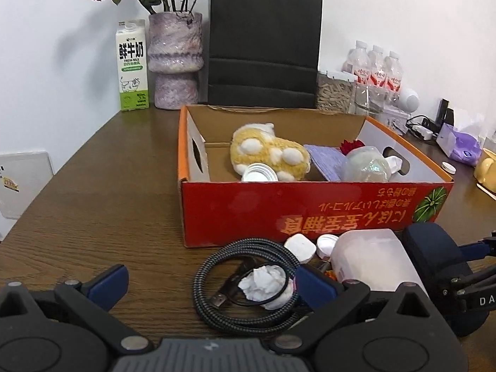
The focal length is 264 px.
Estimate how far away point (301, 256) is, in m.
0.22
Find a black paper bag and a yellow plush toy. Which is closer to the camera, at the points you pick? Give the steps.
Black paper bag: at (264, 43), depth ≈ 50.6 cm
Yellow plush toy: at (267, 154), depth ≈ 30.8 cm
Comparison: 30.8 < 50.6
Closer: yellow plush toy
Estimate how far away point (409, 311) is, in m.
0.07
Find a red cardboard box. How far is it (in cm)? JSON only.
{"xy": [302, 211], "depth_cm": 21.9}
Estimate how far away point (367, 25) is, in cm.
52.3
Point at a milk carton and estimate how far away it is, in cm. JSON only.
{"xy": [131, 66], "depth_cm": 55.2}
